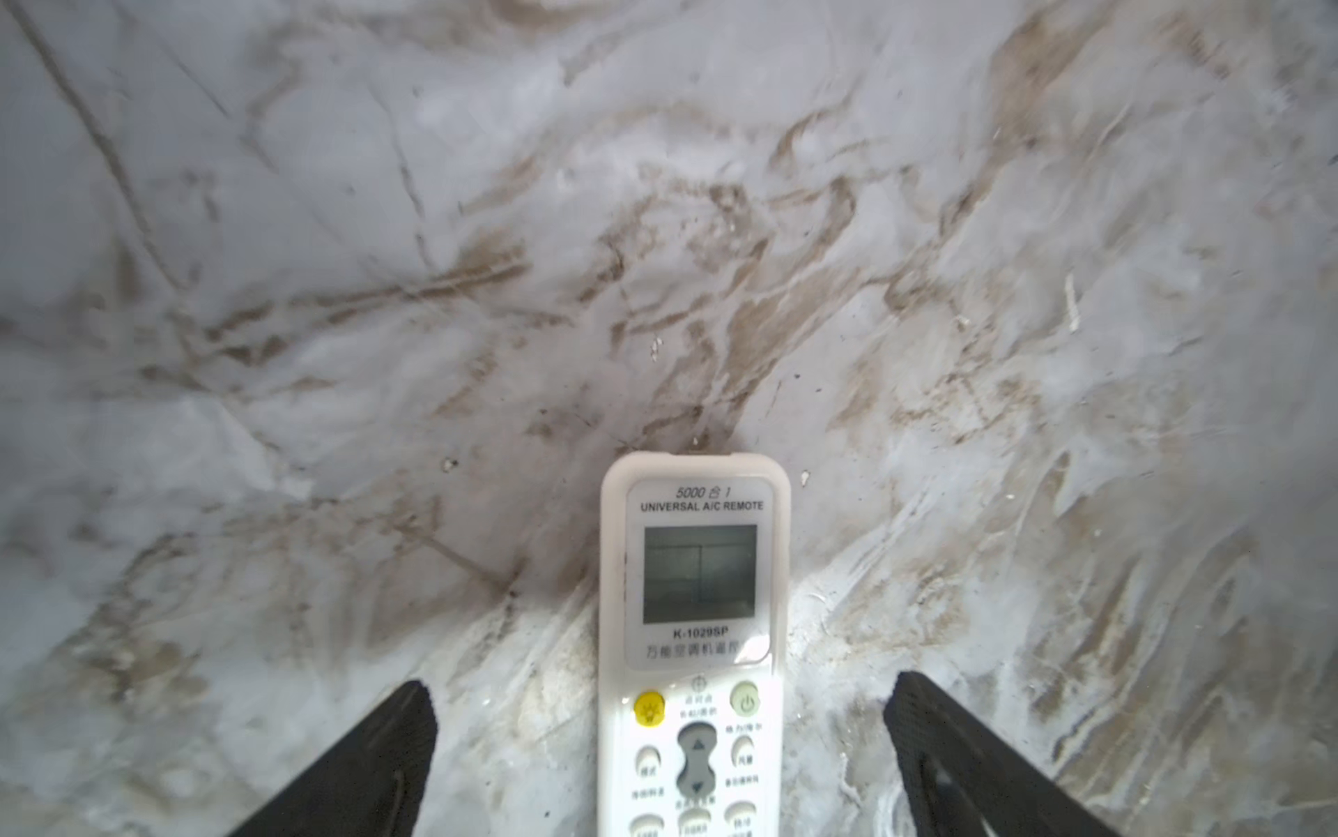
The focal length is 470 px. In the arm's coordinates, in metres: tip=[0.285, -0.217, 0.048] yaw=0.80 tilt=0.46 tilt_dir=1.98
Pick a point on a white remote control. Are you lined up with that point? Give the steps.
White remote control: pixel (692, 653)
Going straight down, the gripper lands at: (639, 656)
Error right in the image ≈ 0.013 m
Error up in the image ≈ -0.001 m
Image right, in the arm's axes = (cos(yaw), sin(yaw)) = (cos(0.80), sin(0.80)) = (0.697, 0.717)
Image up, in the arm's axes = (-sin(yaw), cos(yaw)) = (-0.717, 0.697)
Move = error right · image right + error up · image up = 0.013 · (0.697, 0.717) + (-0.001) · (-0.717, 0.697) = (0.010, 0.009) m
Goal = tip + move = (0.285, -0.217) + (0.010, 0.009) = (0.295, -0.208) m
Distance to move = √(0.010² + 0.009²) = 0.013 m
Lined up (within 0.02 m)? 0.013 < 0.02, so yes
